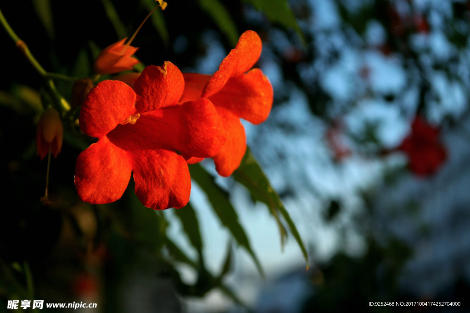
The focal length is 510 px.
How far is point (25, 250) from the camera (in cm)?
23.9
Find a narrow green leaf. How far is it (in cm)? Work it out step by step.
Location: (266, 195)
Opposite edges: (241, 160), (307, 266)
Apparent size = sqrt((307 - 241)^2 + (266 - 160)^2) = 125 px
Physical size: about 5.3 cm
Distance from the camera = focal length * physical size / apparent size = 510 * 5.3 / 125 = 21.6 cm
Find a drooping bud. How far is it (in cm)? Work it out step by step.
Location: (49, 134)
Opposite edges: (41, 159), (51, 108)
Apparent size = sqrt((51 - 41)^2 + (159 - 108)^2) = 52 px
Physical size: about 2.0 cm
Distance from the camera = focal length * physical size / apparent size = 510 * 2.0 / 52 = 19.6 cm
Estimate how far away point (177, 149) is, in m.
0.19
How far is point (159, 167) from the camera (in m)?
0.18
